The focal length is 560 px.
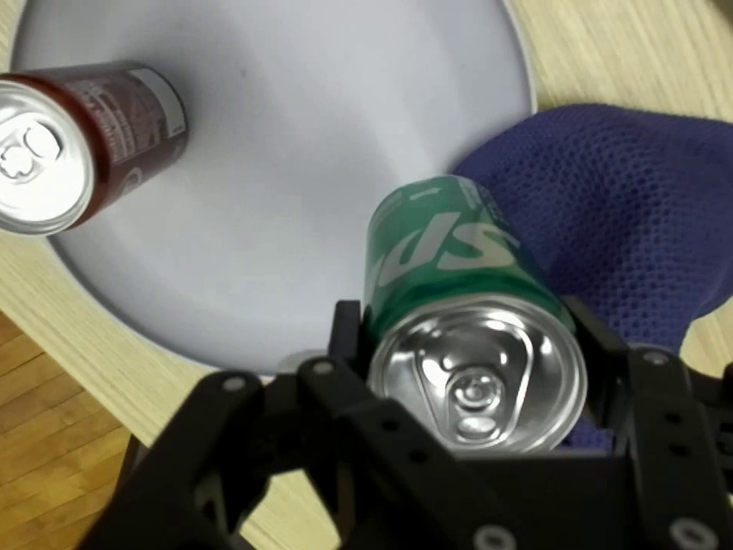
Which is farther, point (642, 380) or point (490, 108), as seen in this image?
point (490, 108)

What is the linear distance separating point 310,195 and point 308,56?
71mm

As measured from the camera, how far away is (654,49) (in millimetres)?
281

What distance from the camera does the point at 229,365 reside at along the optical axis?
336 mm

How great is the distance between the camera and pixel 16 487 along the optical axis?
1360 mm

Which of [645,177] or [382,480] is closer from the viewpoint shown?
[382,480]

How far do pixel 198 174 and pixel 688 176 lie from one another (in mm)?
240

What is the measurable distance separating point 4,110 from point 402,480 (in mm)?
185

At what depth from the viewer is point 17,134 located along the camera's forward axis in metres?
0.19

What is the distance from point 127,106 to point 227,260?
0.12m

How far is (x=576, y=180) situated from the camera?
27.6cm

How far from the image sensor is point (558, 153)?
27.1 cm

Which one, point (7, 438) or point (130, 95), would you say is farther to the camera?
point (7, 438)

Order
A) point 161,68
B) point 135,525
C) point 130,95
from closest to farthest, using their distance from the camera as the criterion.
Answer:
point 135,525
point 130,95
point 161,68

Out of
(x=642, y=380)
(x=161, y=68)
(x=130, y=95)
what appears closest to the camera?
(x=642, y=380)

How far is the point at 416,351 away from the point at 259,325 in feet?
0.69

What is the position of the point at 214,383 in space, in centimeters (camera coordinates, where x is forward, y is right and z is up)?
(11.5, -3.2, -2.2)

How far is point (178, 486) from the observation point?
87 mm

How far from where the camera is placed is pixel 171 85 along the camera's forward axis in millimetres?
275

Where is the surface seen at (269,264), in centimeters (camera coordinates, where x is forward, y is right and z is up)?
(32.0, -5.6, 0.6)

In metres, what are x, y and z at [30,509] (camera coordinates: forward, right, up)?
(1.390, -0.843, -0.588)

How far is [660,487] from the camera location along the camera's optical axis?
7.8 centimetres

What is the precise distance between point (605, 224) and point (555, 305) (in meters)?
0.15
